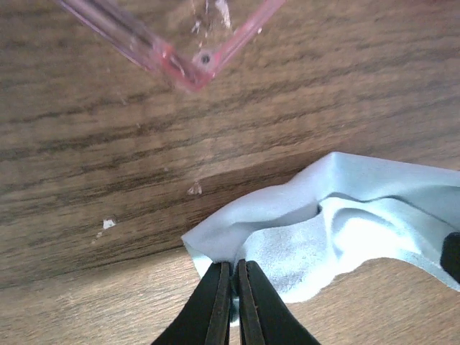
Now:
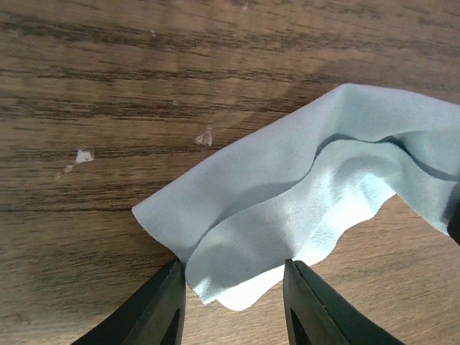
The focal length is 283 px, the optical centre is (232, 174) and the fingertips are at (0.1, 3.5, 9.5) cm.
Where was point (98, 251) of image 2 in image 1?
[133, 290]
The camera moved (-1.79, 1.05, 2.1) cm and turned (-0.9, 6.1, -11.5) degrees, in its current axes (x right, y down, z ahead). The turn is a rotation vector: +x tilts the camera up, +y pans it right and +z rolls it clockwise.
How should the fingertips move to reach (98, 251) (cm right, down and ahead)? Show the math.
In image 1: (133, 290)
Lens distortion: small
Corrected for the turn = (133, 290) rotated by (0.9, -6.1, 11.5) degrees = (77, 264)
Shift in x = 77 - 98 = -21 px
Pixels from centre = 77 - 232 = -155 px
Depth = (focal length * move right - pixels from centre * move ahead) / shift = (283 * (-1.79) - (-155) * 2.1) / (-21) = (-506.57 - (-325.5)) / (-21) = -181.07 / (-21) = 8.6 cm
Right of the camera = (x - centre x) * depth / focal length = (98 - 232) * 8.6 / 283 = -4.1 cm
Down from the camera = (y - centre y) * depth / focal length = (251 - 174) * 8.6 / 283 = 2.3 cm
From the fingertips = (right, down, depth) - fingertips = (-4.1, 2.3, 8.6) - (0.1, 3.5, 9.5) = (-4.2, -1.2, -0.9) cm
Between the fingers? maybe
